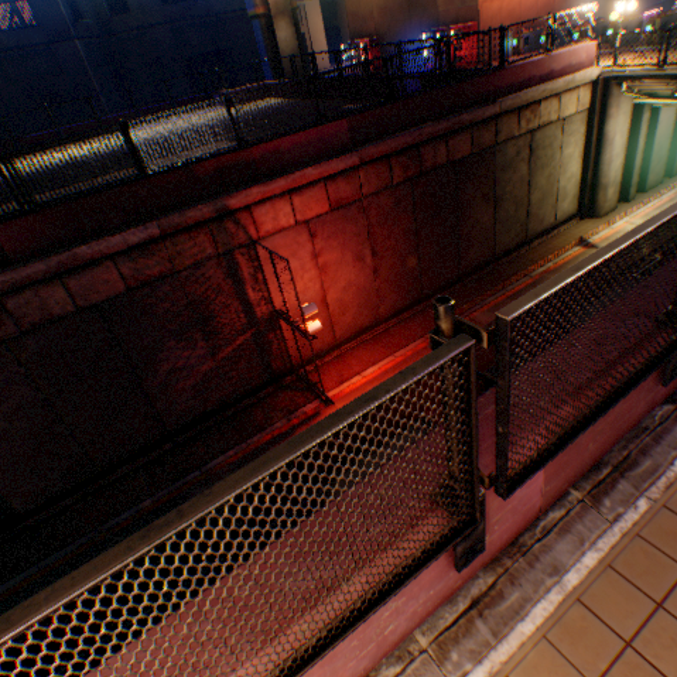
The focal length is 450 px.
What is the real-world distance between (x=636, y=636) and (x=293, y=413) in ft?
38.0

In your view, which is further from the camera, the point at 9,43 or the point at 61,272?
the point at 9,43

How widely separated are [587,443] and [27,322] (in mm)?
11470

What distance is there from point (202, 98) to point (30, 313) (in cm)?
2540

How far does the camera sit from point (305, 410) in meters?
13.8

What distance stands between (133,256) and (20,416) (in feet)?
15.5

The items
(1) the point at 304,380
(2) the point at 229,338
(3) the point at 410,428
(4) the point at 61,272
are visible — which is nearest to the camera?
(3) the point at 410,428

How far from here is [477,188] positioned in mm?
16575

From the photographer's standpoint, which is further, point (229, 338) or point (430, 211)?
point (430, 211)

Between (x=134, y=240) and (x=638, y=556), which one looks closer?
(x=638, y=556)

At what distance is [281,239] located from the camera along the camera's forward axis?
13104mm

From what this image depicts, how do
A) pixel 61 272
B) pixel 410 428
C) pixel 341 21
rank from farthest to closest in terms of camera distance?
pixel 341 21, pixel 61 272, pixel 410 428

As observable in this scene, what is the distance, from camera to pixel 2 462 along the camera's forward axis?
1149 cm

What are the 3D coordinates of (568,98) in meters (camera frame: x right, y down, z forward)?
(9.08, -9.47, 17.27)

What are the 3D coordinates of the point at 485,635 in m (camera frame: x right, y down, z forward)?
(0.93, 1.87, 2.87)

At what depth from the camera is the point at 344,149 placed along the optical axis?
13.2 meters

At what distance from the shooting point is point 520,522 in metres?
3.26

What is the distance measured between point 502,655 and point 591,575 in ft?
2.69

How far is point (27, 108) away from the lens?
112ft

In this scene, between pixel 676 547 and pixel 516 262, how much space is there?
675 inches

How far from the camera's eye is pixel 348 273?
14.9m

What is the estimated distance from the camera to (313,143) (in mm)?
12615

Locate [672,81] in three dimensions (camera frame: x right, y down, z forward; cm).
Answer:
(1207, -931, 1570)
